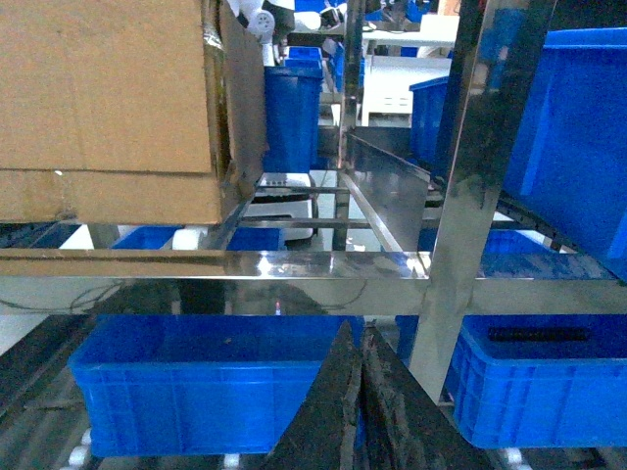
Input: box visible? Yes or no?
Output: Yes.
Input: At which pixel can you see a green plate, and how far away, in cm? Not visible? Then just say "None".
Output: None
